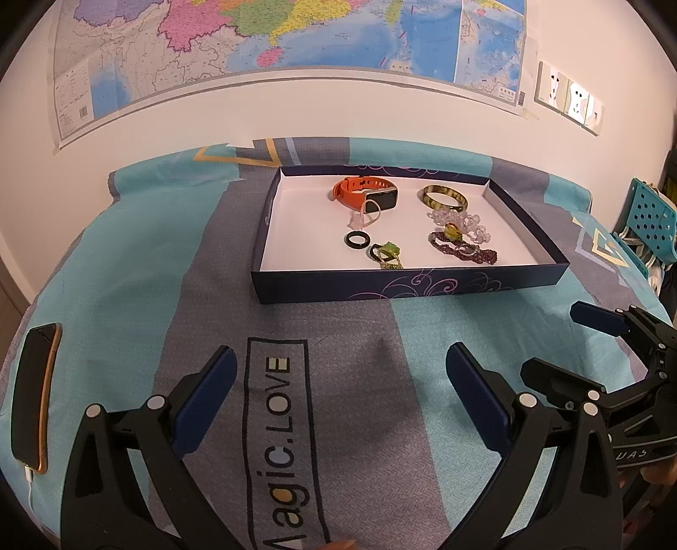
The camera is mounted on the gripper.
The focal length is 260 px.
[request] Please tell me the depth of the spot at (366,158) as seen from the camera. [centimeters]
[reply] I'd say 36.4 centimetres.
[request] closer to camera: the spot at (301,94) or the spot at (547,380)?
[reply] That's the spot at (547,380).
[request] What is the depth value of the spot at (208,383) (centimeters)?
[reply] That's 7.9 centimetres.
[request] Which is closer to the camera if you compare the spot at (465,333) and the spot at (353,63)?
[reply] Pretty sure it's the spot at (465,333).
[request] How much distance separates the camera from the spot at (224,67) (centimeters)?
[reply] It's roughly 26.0 centimetres from the lens.
[request] Based on this photo, what's the distance between the spot at (465,333) and the spot at (301,94) (centimeters)?
[reply] They're about 36.3 centimetres apart.
